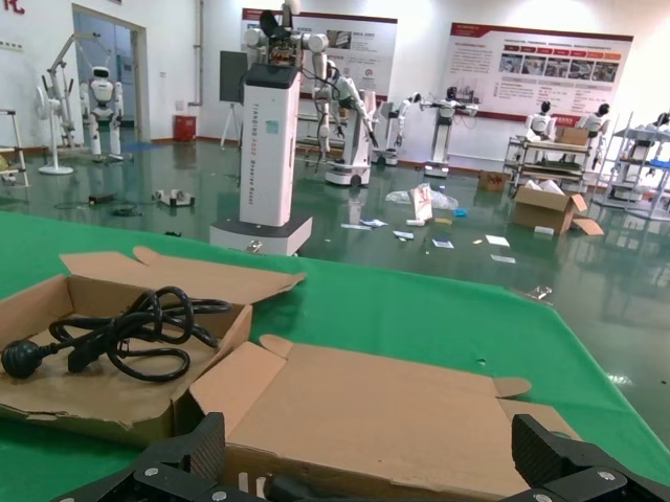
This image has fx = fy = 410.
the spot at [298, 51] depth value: 8 feet
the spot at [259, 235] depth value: 8 feet
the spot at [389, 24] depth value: 20 feet
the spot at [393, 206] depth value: 15 feet
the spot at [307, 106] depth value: 19 feet
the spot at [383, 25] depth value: 20 feet
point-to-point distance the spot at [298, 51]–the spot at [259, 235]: 4 feet
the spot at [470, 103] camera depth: 21 feet
